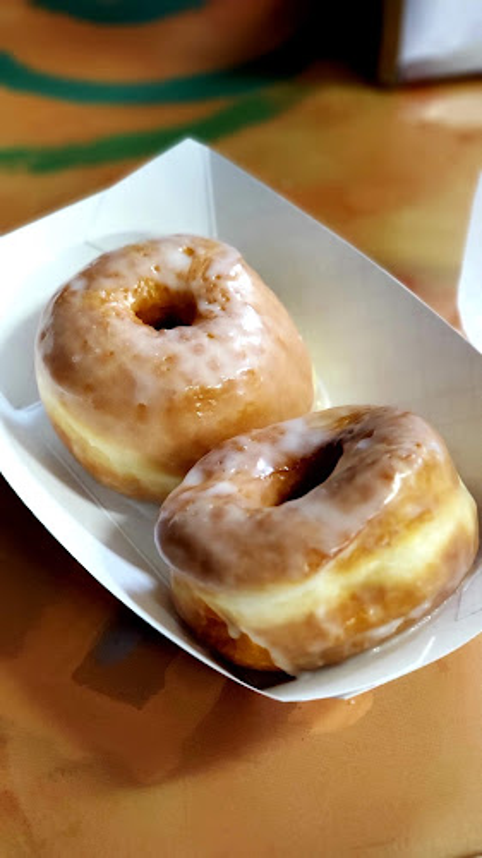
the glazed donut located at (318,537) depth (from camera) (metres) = 0.40
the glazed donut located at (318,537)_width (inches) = 3
